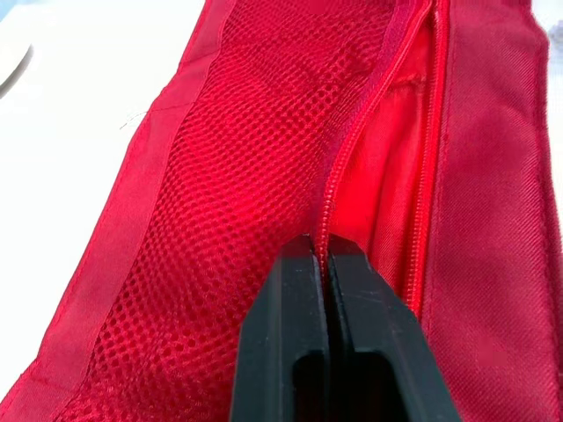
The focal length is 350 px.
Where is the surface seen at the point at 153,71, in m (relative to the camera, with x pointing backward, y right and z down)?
(-0.261, -0.098, -0.106)

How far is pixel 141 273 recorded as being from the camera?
12.0 cm

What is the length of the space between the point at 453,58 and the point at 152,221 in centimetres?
13.0

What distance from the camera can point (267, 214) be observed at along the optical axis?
0.375ft

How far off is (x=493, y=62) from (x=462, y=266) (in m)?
0.083

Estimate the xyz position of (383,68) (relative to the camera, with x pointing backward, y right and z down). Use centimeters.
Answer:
(-11.9, 3.5, -5.0)

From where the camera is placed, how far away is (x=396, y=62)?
0.118 metres

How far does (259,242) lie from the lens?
11.0 centimetres

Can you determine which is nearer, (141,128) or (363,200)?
(363,200)

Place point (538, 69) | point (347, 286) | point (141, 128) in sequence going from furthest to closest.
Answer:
point (141, 128)
point (538, 69)
point (347, 286)

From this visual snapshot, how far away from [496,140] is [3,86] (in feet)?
1.519

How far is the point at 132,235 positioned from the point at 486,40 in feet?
0.517

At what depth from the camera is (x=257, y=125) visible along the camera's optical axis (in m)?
0.135

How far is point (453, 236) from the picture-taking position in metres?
0.102

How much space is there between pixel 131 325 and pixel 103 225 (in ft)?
0.204

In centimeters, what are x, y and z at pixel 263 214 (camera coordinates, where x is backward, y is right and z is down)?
(-11.6, -0.7, 0.1)

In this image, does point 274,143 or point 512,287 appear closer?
point 512,287

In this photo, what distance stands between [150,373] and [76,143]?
217 millimetres

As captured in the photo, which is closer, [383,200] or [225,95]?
[383,200]

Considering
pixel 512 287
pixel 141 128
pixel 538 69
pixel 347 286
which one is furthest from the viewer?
pixel 141 128

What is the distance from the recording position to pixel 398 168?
0.361 ft

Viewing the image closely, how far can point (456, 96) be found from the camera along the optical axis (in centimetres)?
12.3

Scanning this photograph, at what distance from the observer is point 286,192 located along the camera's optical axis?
0.116 m
